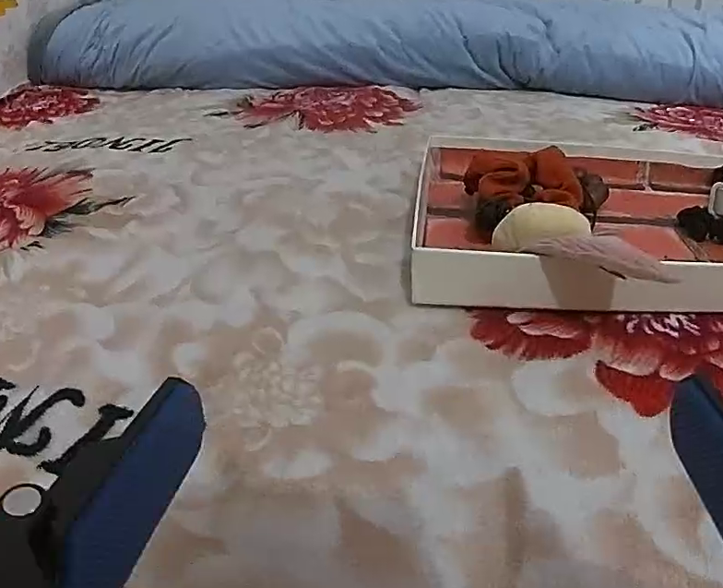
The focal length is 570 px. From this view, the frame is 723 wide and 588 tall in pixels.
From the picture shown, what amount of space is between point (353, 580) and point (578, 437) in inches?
4.52

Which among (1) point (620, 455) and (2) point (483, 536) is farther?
(1) point (620, 455)

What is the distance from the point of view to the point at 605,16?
836mm

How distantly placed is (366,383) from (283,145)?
396mm

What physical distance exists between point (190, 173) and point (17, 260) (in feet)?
0.675

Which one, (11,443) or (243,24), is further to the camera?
(243,24)

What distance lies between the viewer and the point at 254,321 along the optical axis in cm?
31.2

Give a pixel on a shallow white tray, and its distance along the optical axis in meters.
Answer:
(646, 286), 0.293 meters

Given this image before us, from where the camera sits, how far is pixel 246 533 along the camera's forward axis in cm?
19.3

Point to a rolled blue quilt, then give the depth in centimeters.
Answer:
(508,55), 81.9 centimeters

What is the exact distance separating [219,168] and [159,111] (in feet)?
1.112

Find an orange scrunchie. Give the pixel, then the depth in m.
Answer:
(522, 177), 0.377 m

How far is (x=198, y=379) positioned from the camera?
0.880 feet

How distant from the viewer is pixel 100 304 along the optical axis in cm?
32.6

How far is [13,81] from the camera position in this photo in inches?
36.86

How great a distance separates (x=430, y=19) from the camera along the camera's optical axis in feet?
2.754

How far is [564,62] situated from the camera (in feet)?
2.634

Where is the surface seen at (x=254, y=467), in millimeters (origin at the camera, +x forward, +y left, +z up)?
(221, 44, -70)

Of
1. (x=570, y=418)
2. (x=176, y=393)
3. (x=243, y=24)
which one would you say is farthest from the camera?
(x=243, y=24)

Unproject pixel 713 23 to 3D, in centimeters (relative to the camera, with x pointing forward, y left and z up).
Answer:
(79.5, -62.6, 47.5)
